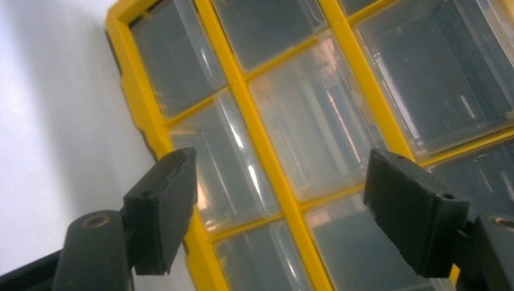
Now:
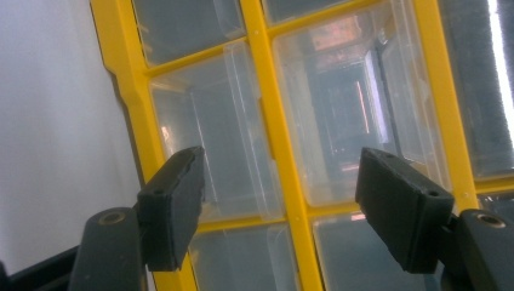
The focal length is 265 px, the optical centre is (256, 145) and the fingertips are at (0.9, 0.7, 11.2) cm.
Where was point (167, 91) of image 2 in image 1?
[183, 135]
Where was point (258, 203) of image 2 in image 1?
[259, 207]
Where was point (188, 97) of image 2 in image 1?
[200, 136]
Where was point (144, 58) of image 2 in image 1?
[162, 115]
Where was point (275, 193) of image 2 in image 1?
[271, 197]
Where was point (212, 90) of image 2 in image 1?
[217, 127]
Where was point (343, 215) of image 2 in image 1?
[327, 204]
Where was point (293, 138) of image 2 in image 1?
[277, 153]
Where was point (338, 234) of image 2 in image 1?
[327, 220]
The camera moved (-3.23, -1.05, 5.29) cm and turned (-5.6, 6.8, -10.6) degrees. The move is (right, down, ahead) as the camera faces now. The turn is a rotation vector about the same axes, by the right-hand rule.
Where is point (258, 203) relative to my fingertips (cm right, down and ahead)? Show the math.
Same point in image 1: (259, 207)
Lens distortion: small
With the camera's turn undone = (259, 207) rotated by (5.6, -6.8, 10.6) degrees = (219, 177)
Shift in x = 219 − 258 = -39 px
Pixels from centre = 219 − 256 = -37 px
Depth = (focal length × move right − pixels from centre × move ahead) ÷ shift = (265 × (-3.23) − (-37) × 5.29) ÷ (-39) = (-855.95 − (-195.73)) ÷ (-39) = -660.22 ÷ (-39) = 16.9 cm
Right of the camera = (x − centre x) × depth ÷ focal length = (258 − 256) × 16.9 ÷ 265 = 0.1 cm
Down from the camera = (y − centre y) × depth ÷ focal length = (203 − 145) × 16.9 ÷ 265 = 3.7 cm
From the fingertips = (right, down, depth) − fingertips = (0.1, 3.7, 16.9) − (0.9, 0.7, 11.2) = (-0.8, 3.0, 5.7) cm
Between the fingers? no
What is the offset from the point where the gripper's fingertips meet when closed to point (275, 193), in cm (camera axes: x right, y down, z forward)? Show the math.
Same point in image 1: (271, 197)
Lens distortion: small
With the camera's turn undone = (271, 197) rotated by (5.6, -6.8, 10.6) degrees = (232, 170)
Shift in x = 232 − 275 = -43 px
Pixels from centre = 232 − 256 = -24 px
Depth = (focal length × move right − pixels from centre × move ahead) ÷ shift = (265 × (-3.23) − (-24) × 5.29) ÷ (-43) = (-855.95 − (-126.96)) ÷ (-43) = -728.99 ÷ (-43) = 17.0 cm
Right of the camera = (x − centre x) × depth ÷ focal length = (275 − 256) × 17.0 ÷ 265 = 1.2 cm
Down from the camera = (y − centre y) × depth ÷ focal length = (193 − 145) × 17.0 ÷ 265 = 3.1 cm
From the fingertips = (right, down, depth) − fingertips = (1.2, 3.1, 17.0) − (0.9, 0.7, 11.2) = (0.3, 2.4, 5.8) cm
Between the fingers? no
